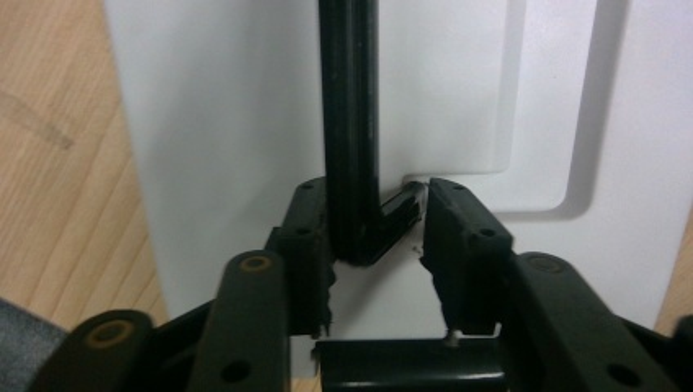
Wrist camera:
Depth estimate for the handle at (350,123), please. [cm] Answer: 6
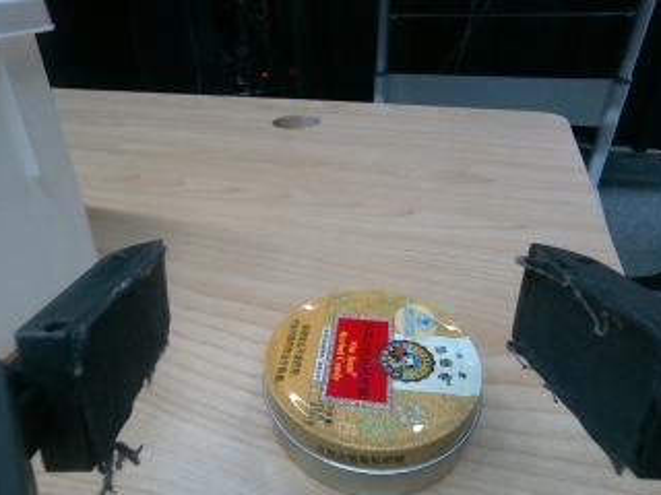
Depth estimate for the tin at (372,388), please. [cm] Answer: 14
